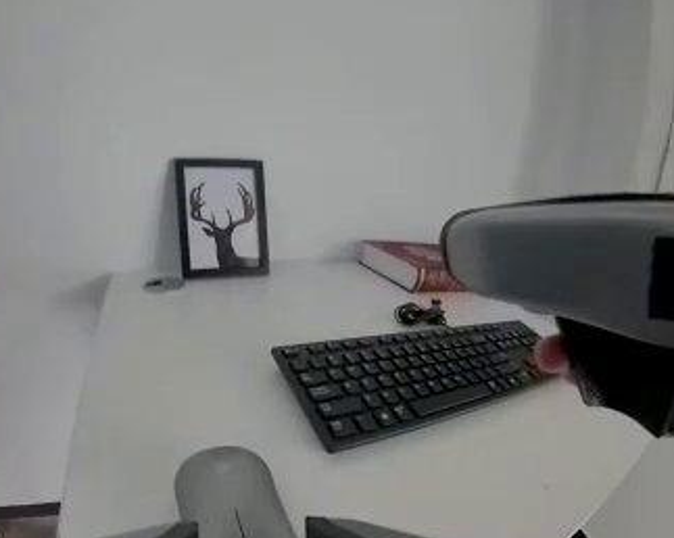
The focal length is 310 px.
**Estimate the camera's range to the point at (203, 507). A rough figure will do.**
5 inches

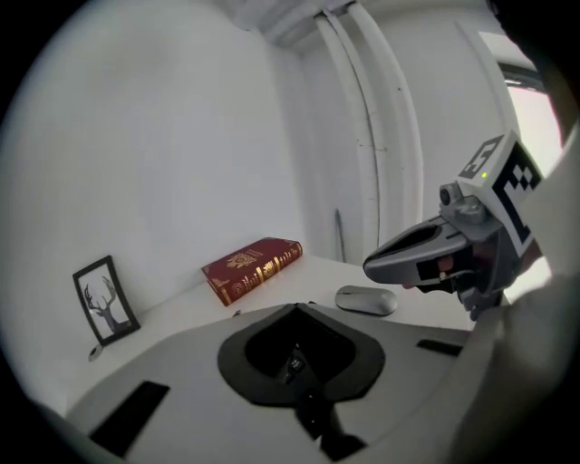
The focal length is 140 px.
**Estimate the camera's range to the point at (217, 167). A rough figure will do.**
15 inches

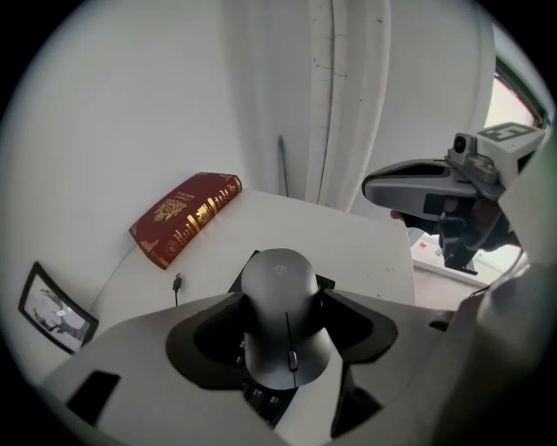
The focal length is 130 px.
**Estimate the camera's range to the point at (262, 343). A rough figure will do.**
3 inches

